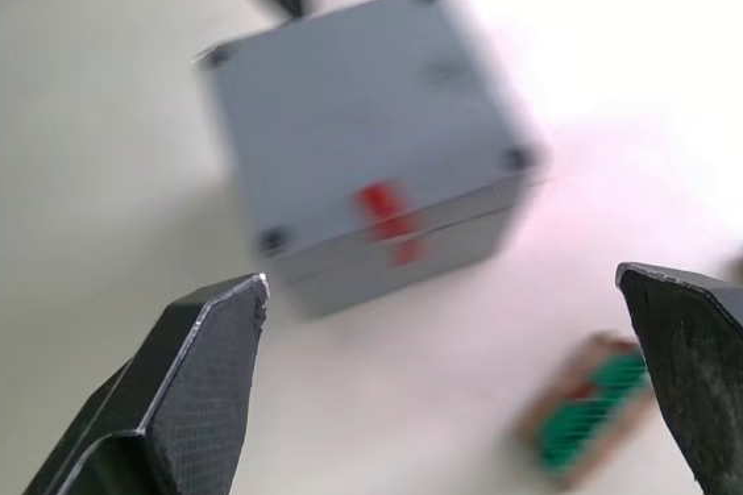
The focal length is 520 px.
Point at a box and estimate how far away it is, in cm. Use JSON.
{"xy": [385, 165], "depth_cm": 12.6}
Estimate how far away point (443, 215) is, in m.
0.129
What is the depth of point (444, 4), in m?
0.144
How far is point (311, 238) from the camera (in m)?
0.121
